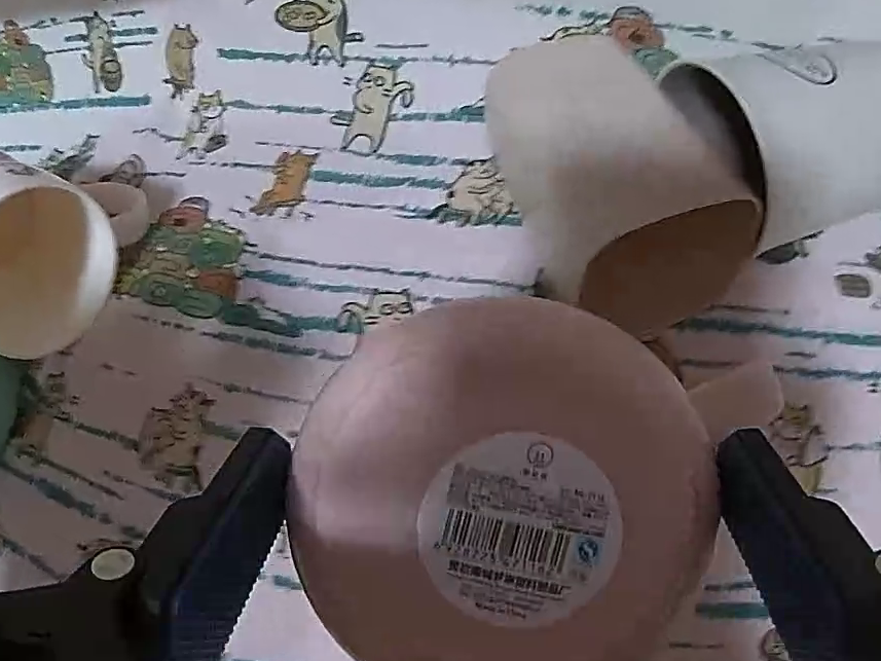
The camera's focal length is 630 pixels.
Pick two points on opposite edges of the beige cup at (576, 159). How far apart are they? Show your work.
Actual span ≈ 12.4 cm
Edges: (492, 72), (713, 302)
Apparent span = √((713 − 492)² + (302 − 72)²) = 319 px
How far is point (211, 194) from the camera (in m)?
0.288
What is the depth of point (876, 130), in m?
0.210
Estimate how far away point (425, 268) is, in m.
0.259
